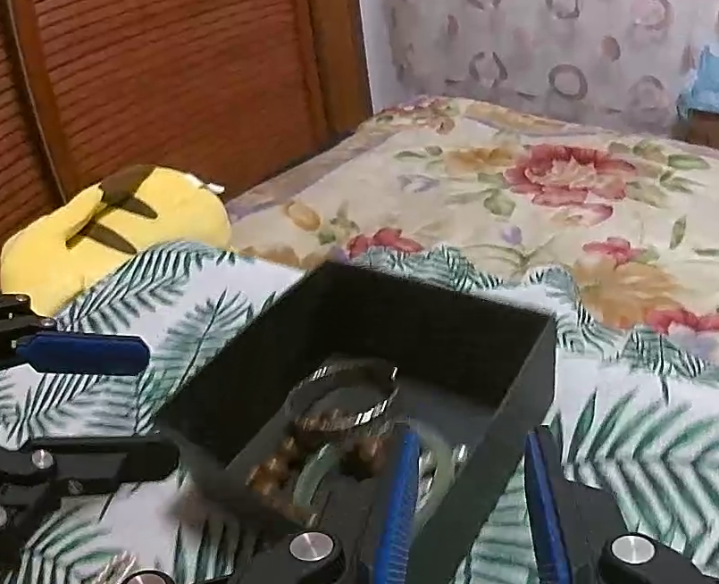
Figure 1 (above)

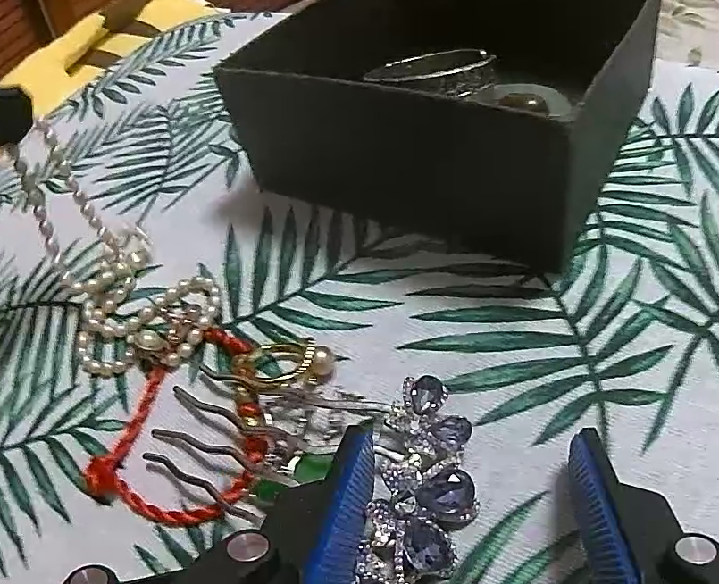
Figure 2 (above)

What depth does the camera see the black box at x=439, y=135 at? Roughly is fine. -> Looking through the camera, the black box at x=439, y=135 is about 6 inches away.
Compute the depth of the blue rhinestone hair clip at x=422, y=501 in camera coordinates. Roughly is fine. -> The blue rhinestone hair clip at x=422, y=501 sits 5 inches from the camera.
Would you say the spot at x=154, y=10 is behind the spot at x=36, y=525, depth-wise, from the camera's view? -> Yes.
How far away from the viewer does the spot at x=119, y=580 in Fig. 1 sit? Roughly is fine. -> The camera's distance to the spot at x=119, y=580 in Fig. 1 comes out to 9 inches.
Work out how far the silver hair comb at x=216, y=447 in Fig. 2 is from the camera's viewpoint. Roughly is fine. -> From the lens, the silver hair comb at x=216, y=447 in Fig. 2 is about 6 inches away.
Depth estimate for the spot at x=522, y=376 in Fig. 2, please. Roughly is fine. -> Seen from the camera, the spot at x=522, y=376 in Fig. 2 lies at a depth of 6 inches.
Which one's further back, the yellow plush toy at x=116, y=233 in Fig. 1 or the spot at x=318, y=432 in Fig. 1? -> Seen from the camera, of the yellow plush toy at x=116, y=233 in Fig. 1 and the spot at x=318, y=432 in Fig. 1 the further one is the yellow plush toy at x=116, y=233 in Fig. 1.
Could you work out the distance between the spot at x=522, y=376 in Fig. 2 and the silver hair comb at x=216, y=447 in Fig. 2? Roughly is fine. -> The actual distance between the spot at x=522, y=376 in Fig. 2 and the silver hair comb at x=216, y=447 in Fig. 2 is close to 3 inches.
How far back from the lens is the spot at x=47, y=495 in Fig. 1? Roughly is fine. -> The spot at x=47, y=495 in Fig. 1 is at a depth of 5 inches.
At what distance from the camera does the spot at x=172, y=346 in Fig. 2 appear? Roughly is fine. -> From the lens, the spot at x=172, y=346 in Fig. 2 is about 7 inches away.
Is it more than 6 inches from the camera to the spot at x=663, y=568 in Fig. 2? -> No.
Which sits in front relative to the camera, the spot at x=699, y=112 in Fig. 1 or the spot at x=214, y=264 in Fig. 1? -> When the spot at x=699, y=112 in Fig. 1 and the spot at x=214, y=264 in Fig. 1 are compared by distance to the camera, the closer is the spot at x=214, y=264 in Fig. 1.
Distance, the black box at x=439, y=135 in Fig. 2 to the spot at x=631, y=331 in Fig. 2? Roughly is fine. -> The black box at x=439, y=135 in Fig. 2 and the spot at x=631, y=331 in Fig. 2 are 3 inches apart.
